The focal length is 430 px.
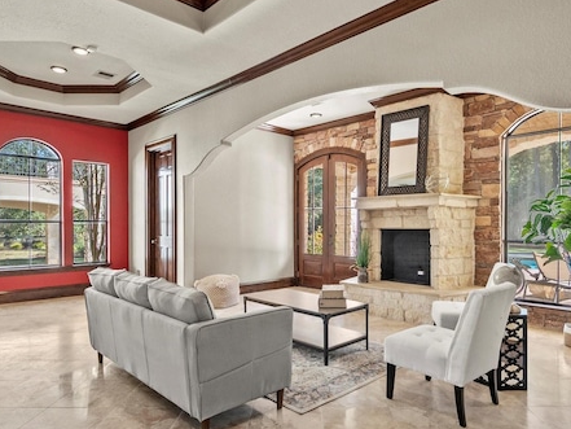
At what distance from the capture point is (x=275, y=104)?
444 cm

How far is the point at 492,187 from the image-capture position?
17.5 feet

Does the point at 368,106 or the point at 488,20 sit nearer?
the point at 488,20

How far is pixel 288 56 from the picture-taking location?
4.21 m

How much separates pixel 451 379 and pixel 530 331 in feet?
9.06

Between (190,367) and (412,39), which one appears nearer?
(190,367)

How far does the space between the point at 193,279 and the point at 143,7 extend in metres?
3.63

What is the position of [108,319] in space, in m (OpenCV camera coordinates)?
(-1.36, 0.81, 3.37)

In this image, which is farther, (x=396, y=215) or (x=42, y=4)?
(x=396, y=215)

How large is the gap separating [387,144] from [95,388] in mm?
4409

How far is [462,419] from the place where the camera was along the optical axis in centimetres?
258

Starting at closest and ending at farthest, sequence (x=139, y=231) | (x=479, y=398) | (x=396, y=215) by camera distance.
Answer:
1. (x=479, y=398)
2. (x=396, y=215)
3. (x=139, y=231)

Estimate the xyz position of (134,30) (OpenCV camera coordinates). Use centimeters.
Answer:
(-134, -164, 388)

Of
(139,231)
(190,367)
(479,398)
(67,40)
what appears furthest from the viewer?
(139,231)

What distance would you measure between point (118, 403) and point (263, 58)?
3.34m

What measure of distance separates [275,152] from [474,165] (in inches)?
138

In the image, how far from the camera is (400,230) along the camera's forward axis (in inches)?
229

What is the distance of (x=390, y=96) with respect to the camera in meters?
5.72

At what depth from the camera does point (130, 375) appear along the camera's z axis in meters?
3.54

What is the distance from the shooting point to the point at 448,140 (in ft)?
17.5

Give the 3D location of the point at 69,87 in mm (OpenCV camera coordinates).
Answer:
(-3138, -1853, 6408)

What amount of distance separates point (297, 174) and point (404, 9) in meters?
4.85

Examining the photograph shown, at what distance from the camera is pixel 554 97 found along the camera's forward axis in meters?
2.50
